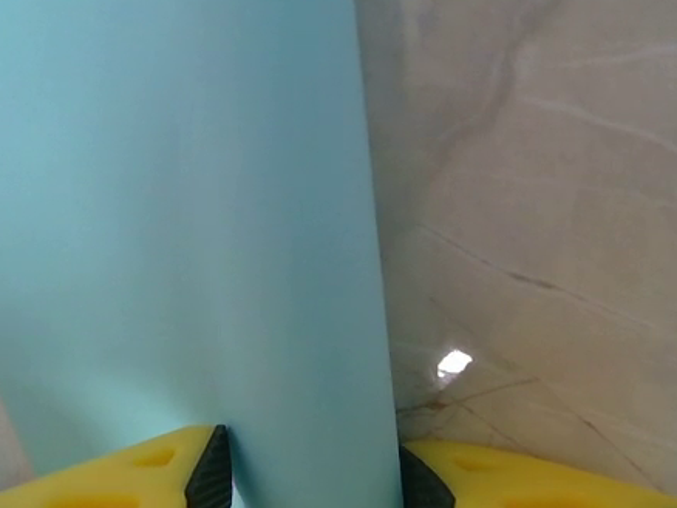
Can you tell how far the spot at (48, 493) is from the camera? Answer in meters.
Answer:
0.068m
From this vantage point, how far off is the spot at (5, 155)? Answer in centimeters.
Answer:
8.8cm
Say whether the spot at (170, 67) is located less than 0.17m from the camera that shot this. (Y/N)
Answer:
Y
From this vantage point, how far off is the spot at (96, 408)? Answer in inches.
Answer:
4.3in
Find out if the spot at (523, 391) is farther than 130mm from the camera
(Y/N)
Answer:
N
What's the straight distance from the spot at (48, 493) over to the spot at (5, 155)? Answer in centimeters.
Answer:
4.9cm
